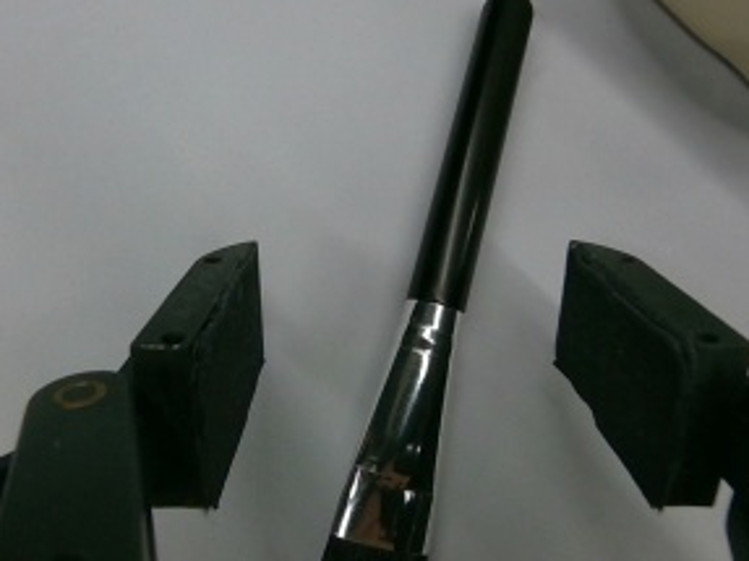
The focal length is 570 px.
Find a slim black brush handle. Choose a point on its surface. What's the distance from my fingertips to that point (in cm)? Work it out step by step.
Where the fingertips would meet: pixel (409, 280), depth ≈ 11.2 cm
Slim black brush handle: pixel (447, 249), depth ≈ 11.4 cm
Forward = object depth - fingertip depth = 11.4 - 11.2 = 0.2 cm
Right of the fingertips ≈ 0.8 cm
Down from the fingertips ≈ -0.6 cm
Distance = sqrt(forward^2 + right^2 + down^2) = sqrt(0.2^2 + 0.8^2 + (-0.6)^2) = 1.0 cm
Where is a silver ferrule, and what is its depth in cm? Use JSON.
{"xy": [382, 515], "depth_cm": 10.2}
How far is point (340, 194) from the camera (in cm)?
12.4
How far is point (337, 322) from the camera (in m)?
0.118
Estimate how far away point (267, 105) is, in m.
0.129
